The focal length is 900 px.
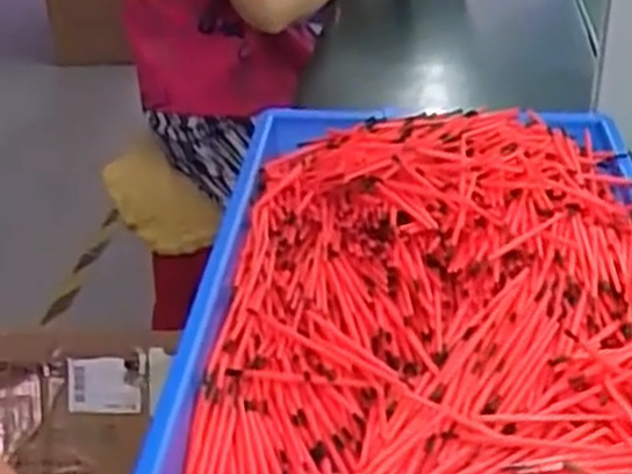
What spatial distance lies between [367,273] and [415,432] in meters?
0.13

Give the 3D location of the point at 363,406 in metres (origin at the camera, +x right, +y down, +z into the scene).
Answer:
(0.025, 0.089, 0.474)

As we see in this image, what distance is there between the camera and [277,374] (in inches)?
19.43

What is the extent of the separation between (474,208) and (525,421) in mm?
164

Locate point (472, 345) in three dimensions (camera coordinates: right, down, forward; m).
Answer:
(0.087, 0.060, 0.492)

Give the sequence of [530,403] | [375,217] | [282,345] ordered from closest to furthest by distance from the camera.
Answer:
[530,403]
[282,345]
[375,217]

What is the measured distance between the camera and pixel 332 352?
1.625 ft

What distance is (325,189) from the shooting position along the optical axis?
63.6 centimetres

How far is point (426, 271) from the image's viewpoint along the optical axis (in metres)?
0.54

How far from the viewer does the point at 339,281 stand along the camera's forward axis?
55.6 centimetres

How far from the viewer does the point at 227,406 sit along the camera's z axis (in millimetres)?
477

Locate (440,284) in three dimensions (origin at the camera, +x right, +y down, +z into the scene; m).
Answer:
(0.074, 0.028, 0.531)

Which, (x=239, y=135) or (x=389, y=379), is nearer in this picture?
(x=389, y=379)

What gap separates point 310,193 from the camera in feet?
2.08

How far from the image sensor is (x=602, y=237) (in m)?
0.55

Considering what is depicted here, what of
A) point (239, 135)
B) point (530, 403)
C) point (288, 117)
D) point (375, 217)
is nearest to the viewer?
point (530, 403)

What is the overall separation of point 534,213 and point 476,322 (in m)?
0.11

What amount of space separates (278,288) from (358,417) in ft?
0.38

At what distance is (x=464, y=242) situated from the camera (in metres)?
0.55

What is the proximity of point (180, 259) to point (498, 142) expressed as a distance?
837 millimetres

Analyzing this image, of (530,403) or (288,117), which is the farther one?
(288,117)

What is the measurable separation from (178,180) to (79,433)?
44.4cm

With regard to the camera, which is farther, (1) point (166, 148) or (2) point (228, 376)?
(1) point (166, 148)
